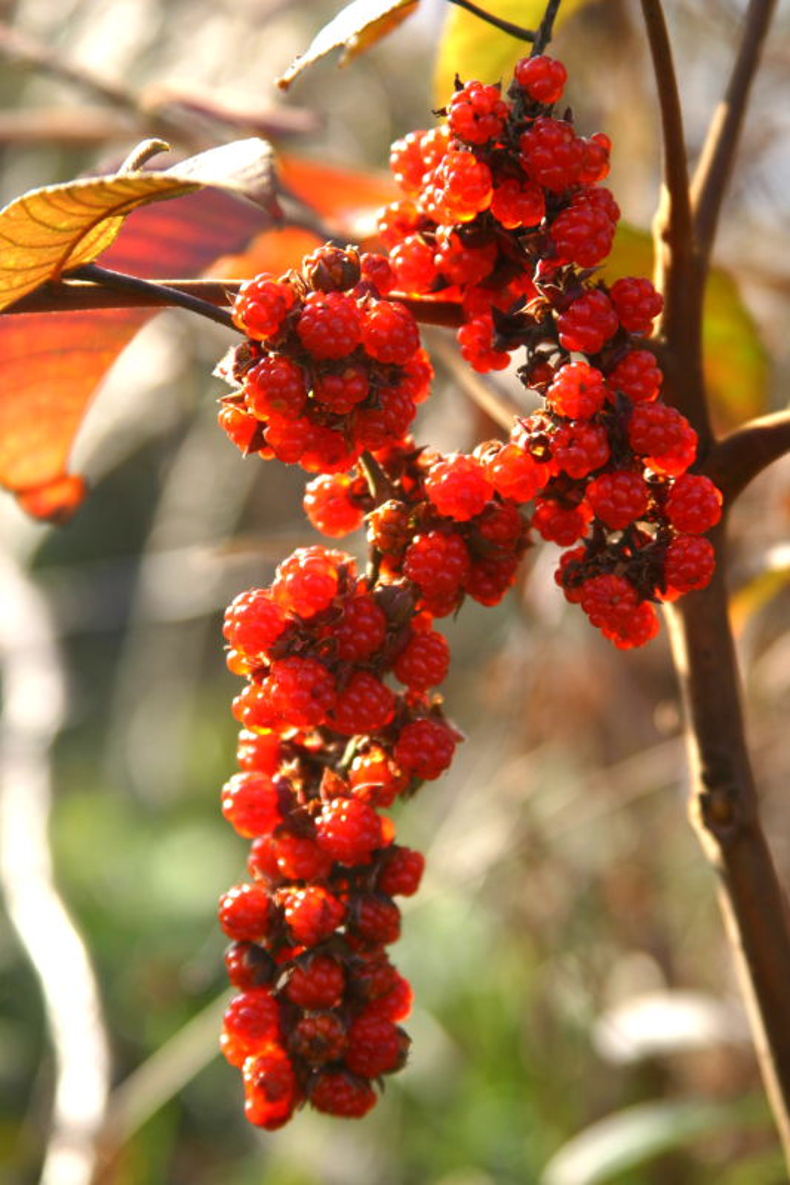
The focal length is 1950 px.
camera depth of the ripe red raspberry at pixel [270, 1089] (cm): 25.1
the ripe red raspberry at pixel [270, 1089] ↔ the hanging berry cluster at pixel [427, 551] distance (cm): 7.2
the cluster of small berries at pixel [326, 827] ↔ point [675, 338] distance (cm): 8.2
